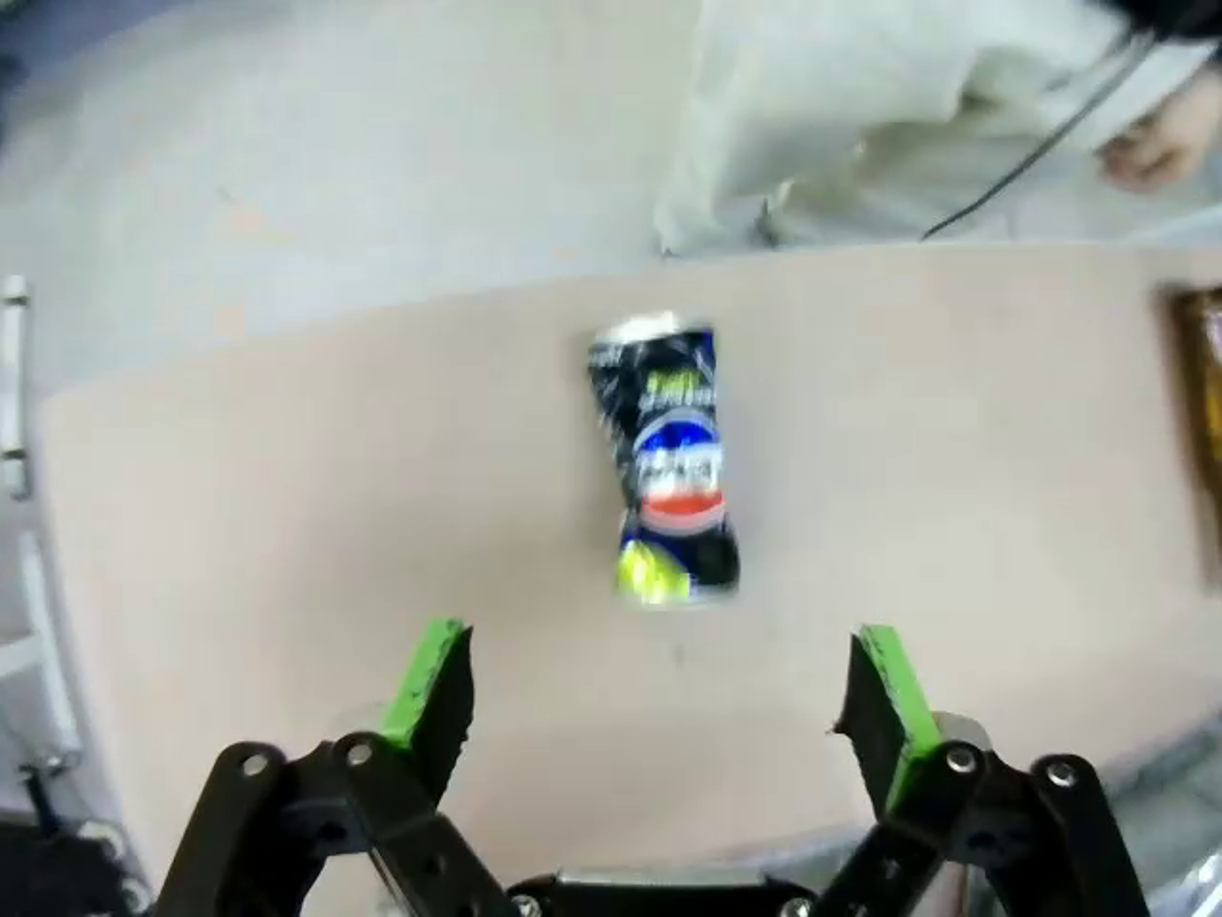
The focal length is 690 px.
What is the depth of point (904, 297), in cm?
30.6
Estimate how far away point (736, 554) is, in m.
0.262
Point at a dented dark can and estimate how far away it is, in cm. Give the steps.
Location: (667, 467)
Edges: (646, 316), (684, 600)
Span in pixels = sqrt((684 - 646)^2 + (600 - 316)^2) = 287 px
Real span ≈ 10.8 cm
Depth = focal length * real span / span in pixels = 690 * 10.8 / 287 = 26.0 cm
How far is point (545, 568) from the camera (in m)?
0.300
